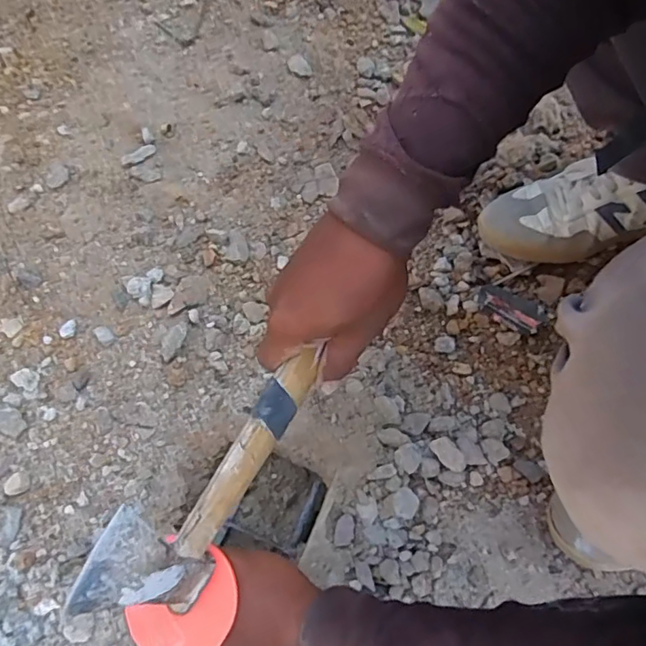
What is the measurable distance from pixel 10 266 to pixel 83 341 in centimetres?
11.8

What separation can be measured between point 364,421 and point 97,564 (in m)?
0.295

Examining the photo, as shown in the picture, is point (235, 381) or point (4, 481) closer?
point (4, 481)

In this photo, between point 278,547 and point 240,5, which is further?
point 240,5

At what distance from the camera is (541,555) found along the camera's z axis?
0.487 m

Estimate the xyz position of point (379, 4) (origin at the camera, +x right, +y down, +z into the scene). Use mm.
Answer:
(81, -462, 783)

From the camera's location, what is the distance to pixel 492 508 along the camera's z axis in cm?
51.2

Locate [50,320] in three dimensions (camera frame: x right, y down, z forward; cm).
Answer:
(-27.3, -0.2, 54.1)

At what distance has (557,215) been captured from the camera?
58.1 cm

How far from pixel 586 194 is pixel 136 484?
536 millimetres

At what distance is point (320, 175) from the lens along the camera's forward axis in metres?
0.654

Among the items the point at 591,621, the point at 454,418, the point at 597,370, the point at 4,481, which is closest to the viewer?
the point at 597,370

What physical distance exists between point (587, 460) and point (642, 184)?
1.491 feet

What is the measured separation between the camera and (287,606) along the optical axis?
0.364 meters

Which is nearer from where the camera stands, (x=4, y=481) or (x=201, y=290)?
(x=4, y=481)

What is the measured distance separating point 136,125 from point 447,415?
1.604 feet

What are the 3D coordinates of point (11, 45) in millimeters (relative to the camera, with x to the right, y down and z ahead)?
(-397, -354, 688)

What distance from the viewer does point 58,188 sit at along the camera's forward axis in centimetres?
60.0

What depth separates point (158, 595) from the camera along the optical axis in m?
0.324

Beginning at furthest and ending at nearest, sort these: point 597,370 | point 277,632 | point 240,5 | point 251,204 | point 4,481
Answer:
point 240,5, point 251,204, point 4,481, point 277,632, point 597,370

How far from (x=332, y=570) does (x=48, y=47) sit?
0.715 meters

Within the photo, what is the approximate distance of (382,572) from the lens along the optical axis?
1.584ft

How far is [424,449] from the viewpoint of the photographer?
1.727 feet
